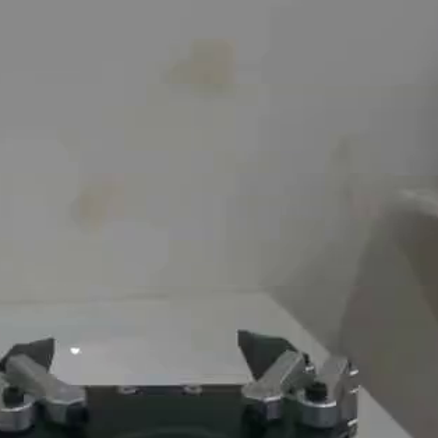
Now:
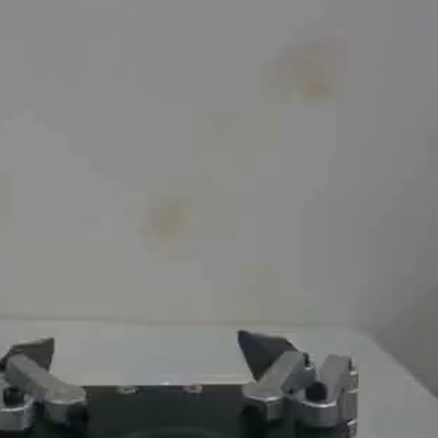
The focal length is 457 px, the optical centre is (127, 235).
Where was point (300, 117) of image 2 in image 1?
[200, 113]
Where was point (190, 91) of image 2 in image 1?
[104, 94]
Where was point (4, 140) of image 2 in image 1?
out of view
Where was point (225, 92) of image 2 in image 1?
[134, 94]
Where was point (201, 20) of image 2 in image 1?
[108, 31]
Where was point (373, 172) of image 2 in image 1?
[265, 157]
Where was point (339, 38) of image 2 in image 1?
[228, 43]
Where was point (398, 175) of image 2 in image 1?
[287, 158]
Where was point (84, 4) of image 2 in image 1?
[4, 20]
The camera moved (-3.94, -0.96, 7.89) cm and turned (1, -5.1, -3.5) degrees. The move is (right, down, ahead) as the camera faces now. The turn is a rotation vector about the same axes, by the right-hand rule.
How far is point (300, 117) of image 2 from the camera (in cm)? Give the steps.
Match in image 1: (200, 113)
Lens distortion: small
Corrected for the turn = (200, 113) rotated by (-1, 5.1, 3.5) degrees = (249, 125)
Shift in x = 249 - 300 = -51 px
Pixels from centre = 249 - 127 = 122 px
Depth = (focal length × move right - pixels from centre × move ahead) / shift = (457 × (-3.94) - 122 × 7.89) / (-51) = (-1800.58 - 962.58) / (-51) = -2763.16 / (-51) = 54.2 cm
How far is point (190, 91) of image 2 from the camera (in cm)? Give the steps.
Match in image 1: (104, 94)
Lens distortion: small
Corrected for the turn = (104, 94) rotated by (-1, 5.1, 3.5) degrees = (153, 103)
Shift in x = 153 - 190 = -37 px
Pixels from centre = 153 - 127 = 26 px
Depth = (focal length × move right - pixels from centre × move ahead) / shift = (457 × (-3.94) - 26 × 7.89) / (-37) = (-1800.58 - 205.14) / (-37) = -2005.72 / (-37) = 54.2 cm
